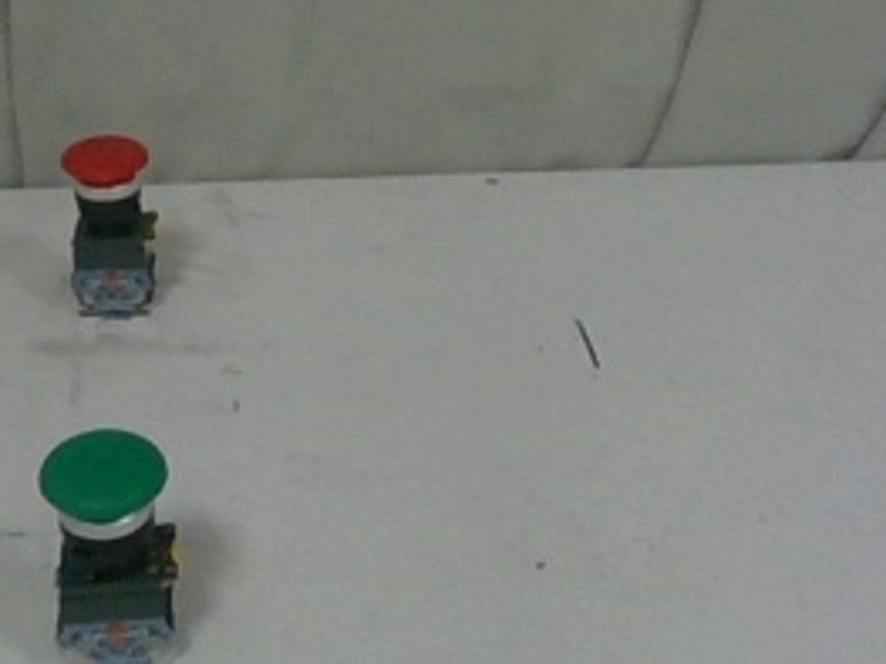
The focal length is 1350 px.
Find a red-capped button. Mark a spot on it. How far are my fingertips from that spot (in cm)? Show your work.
Where the fingertips would meet: pixel (350, 570), depth ≈ 10.0 cm
Red-capped button: pixel (102, 160), depth ≈ 58.3 cm
Forward = object depth − fingertip depth = 58.3 − 10.0 = 48.3 cm
Right of the fingertips ≈ -7.0 cm
Down from the fingertips ≈ -7.0 cm
Distance = √(forward² + right² + down²) = √(48.3² + (-7.0)² + (-7.0)²) = 49.3 cm
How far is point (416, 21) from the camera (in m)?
0.66
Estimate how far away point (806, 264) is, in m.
0.64
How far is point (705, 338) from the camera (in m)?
0.59
